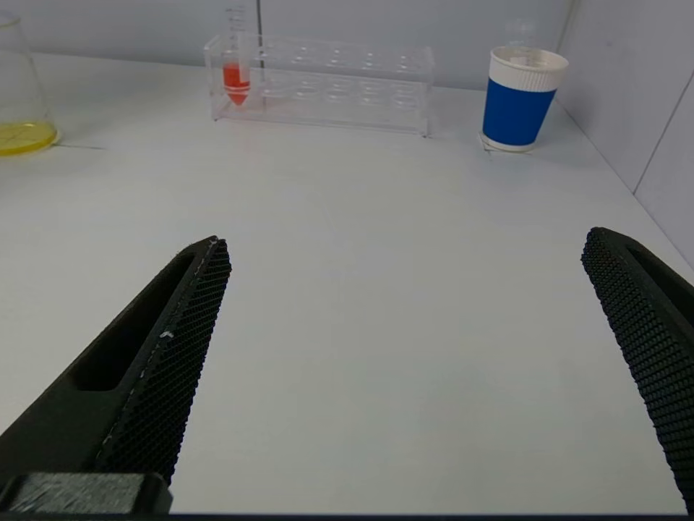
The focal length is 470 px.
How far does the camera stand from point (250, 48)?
0.646 metres

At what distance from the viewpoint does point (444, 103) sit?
23.80 inches

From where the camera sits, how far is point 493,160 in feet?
1.580

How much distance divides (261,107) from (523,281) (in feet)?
1.149

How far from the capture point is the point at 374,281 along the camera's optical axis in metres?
0.325

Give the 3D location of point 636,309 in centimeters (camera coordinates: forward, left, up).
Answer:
(9.5, -6.1, -1.0)

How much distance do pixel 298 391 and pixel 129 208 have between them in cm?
22.5

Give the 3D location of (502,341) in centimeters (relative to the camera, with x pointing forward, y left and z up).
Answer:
(28.6, -9.6, -5.0)

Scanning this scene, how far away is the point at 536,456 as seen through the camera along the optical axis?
226 mm

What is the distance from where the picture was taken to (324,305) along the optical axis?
0.304 m

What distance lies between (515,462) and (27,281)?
1.018 feet

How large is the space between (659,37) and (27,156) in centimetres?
58.8

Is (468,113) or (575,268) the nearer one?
(575,268)

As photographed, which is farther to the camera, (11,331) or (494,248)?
(494,248)

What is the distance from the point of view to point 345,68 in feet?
2.178

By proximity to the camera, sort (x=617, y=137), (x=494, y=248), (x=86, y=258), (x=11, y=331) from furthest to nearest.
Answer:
(x=617, y=137) → (x=494, y=248) → (x=86, y=258) → (x=11, y=331)

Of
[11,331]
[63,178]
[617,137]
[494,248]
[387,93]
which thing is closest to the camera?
[11,331]

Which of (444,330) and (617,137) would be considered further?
(617,137)

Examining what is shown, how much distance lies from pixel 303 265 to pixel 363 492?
6.47 inches

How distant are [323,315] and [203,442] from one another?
0.102 m

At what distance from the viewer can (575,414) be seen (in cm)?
24.6

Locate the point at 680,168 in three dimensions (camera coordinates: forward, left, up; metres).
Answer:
(0.380, -0.280, 0.077)

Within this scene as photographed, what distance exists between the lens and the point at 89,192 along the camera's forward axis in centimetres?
39.6
